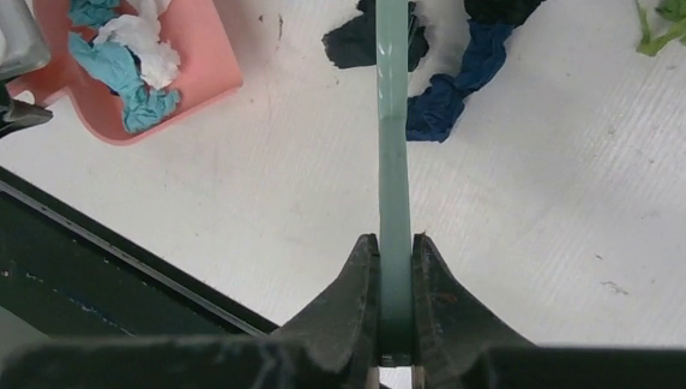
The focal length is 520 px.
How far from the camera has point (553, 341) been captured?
14.06 inches

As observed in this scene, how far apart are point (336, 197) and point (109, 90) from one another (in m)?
0.183

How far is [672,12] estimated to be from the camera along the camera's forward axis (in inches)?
10.18

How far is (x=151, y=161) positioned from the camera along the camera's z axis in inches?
17.95

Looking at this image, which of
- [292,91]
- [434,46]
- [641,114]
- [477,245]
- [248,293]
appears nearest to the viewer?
[641,114]

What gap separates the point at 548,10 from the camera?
0.971 ft

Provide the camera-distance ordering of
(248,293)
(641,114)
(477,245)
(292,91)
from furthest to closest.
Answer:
(248,293) → (292,91) → (477,245) → (641,114)

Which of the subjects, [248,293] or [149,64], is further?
[248,293]

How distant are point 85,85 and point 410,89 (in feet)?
0.776

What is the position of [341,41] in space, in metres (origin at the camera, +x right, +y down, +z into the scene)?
(0.000, -0.103, 0.347)

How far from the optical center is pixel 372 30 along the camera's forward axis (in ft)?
1.093

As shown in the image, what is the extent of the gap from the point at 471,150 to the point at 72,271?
1.360 ft

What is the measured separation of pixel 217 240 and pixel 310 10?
20.7 cm

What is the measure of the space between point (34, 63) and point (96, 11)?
117 millimetres

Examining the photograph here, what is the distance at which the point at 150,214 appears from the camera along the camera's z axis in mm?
474

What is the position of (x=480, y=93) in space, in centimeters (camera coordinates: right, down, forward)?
(9.0, -6.6, 32.7)

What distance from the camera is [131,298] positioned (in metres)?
0.519

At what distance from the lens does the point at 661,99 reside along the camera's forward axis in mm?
284

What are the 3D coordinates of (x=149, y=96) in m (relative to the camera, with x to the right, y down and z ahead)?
(-0.136, -0.070, 0.384)

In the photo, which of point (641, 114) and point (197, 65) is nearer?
point (641, 114)

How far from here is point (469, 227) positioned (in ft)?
1.173

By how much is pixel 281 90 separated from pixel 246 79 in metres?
0.030

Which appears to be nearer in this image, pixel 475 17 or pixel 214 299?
pixel 475 17
